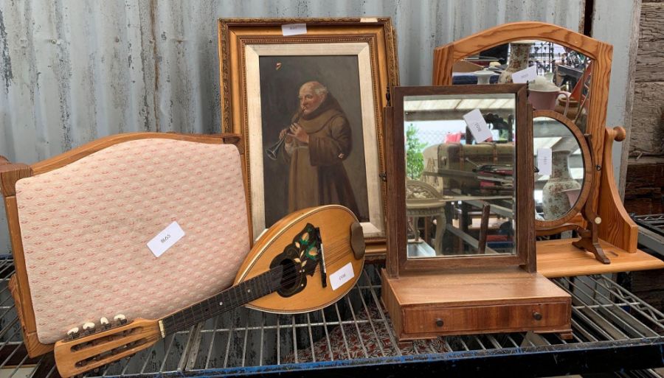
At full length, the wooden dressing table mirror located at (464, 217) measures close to 0.47m.
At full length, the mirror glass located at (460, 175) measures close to 0.31m.
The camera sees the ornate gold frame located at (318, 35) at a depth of 1.42m.
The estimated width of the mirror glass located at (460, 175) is 0.21m.
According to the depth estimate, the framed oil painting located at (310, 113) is 1.42m from the camera.
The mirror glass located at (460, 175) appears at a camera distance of 1.30m.
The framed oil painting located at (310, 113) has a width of 0.37m.
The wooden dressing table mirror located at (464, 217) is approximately 0.27m in width.
